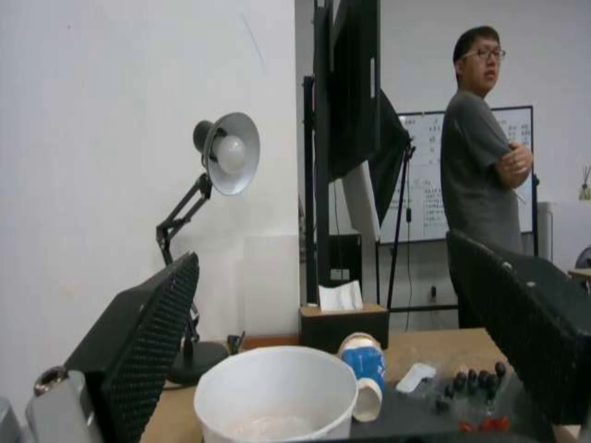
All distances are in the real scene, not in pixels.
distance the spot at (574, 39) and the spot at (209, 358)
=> 149.7 in
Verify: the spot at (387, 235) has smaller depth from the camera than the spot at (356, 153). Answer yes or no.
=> no
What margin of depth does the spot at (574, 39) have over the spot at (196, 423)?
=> 89.0 in
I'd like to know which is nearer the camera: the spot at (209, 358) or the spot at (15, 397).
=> the spot at (209, 358)
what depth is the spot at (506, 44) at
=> 109.7 in
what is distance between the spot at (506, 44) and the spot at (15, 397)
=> 148.3 in
